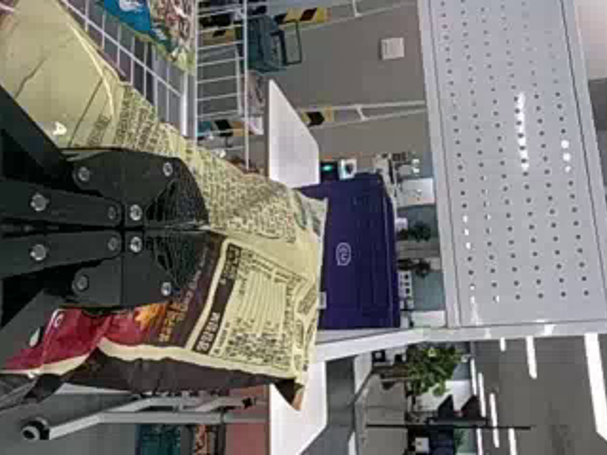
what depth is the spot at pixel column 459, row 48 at That's 0.5 meters.
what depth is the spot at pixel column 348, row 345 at That's 0.4 meters.
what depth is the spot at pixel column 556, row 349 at That's 3.5 meters.
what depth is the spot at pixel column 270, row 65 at That's 2.1 meters.
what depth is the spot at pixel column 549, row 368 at That's 3.7 meters.
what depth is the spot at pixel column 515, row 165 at That's 0.5 meters.
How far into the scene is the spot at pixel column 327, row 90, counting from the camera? About 2.4 meters.
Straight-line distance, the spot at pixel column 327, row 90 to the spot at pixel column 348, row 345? About 2.2 meters, straight-line.
